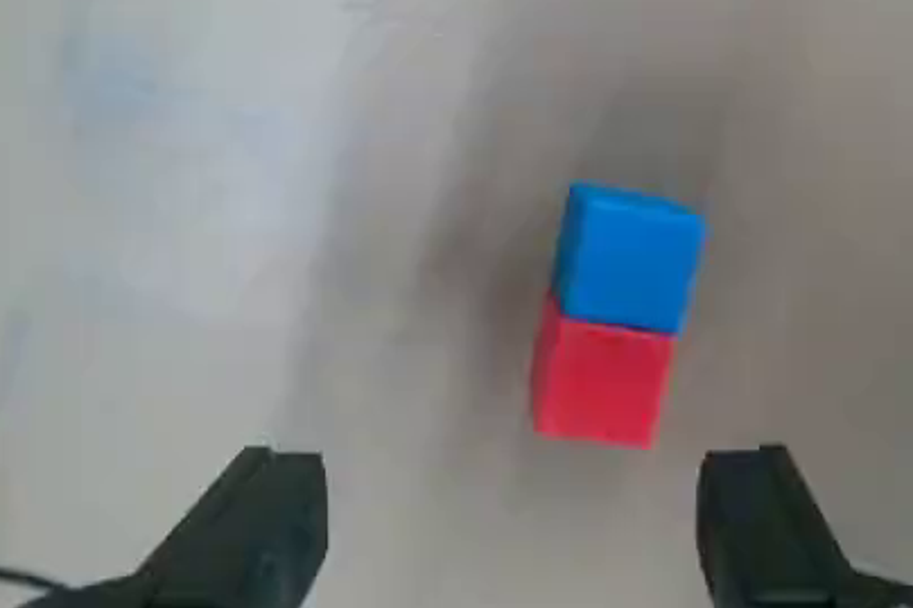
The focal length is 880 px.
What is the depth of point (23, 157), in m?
0.25
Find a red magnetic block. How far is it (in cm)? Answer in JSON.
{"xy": [597, 387], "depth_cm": 24.8}
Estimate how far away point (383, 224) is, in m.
0.27
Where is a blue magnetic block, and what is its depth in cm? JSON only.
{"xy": [627, 256], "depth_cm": 24.9}
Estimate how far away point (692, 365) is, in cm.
29.2
